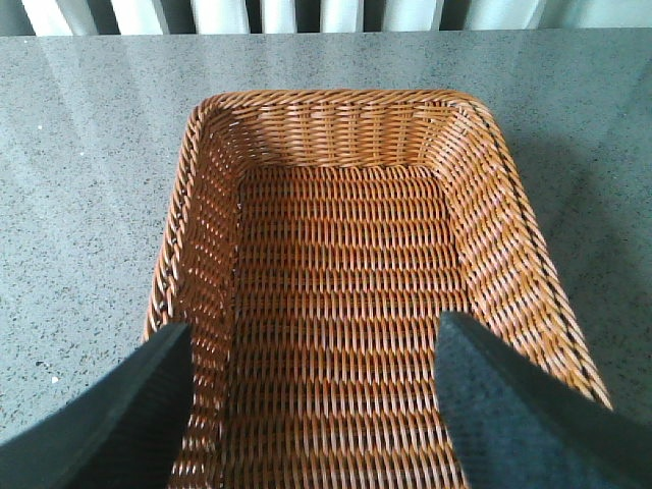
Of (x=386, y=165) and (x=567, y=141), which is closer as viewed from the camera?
(x=386, y=165)

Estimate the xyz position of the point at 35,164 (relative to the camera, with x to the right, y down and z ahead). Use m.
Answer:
(-0.260, -0.051, 0.450)

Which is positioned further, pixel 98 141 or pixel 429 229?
pixel 98 141

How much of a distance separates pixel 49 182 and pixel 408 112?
1.030 feet

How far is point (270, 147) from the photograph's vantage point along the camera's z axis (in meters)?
0.43

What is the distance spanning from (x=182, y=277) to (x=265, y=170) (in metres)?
0.15

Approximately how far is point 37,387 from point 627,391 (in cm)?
38.3

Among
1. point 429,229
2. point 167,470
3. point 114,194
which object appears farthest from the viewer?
point 114,194

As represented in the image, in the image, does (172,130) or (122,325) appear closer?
(122,325)

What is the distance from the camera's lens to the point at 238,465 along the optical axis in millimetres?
286

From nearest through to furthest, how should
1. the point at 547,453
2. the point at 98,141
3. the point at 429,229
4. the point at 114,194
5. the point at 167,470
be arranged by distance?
the point at 547,453 < the point at 167,470 < the point at 429,229 < the point at 114,194 < the point at 98,141

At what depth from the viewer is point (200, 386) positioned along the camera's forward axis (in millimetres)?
294

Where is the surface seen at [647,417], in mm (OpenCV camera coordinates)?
(204, 124, 320)

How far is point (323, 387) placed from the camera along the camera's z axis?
31.6 centimetres

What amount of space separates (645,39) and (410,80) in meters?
0.31

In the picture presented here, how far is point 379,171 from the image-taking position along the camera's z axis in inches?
17.08

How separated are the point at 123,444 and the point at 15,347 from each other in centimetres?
32.2

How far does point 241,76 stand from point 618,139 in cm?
38.7

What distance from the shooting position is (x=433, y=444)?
295 millimetres

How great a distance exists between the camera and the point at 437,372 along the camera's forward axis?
0.370 feet

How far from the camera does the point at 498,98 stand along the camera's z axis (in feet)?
1.73

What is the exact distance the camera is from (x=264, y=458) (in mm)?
289

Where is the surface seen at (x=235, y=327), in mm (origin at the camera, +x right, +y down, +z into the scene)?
(-62, 72, 341)
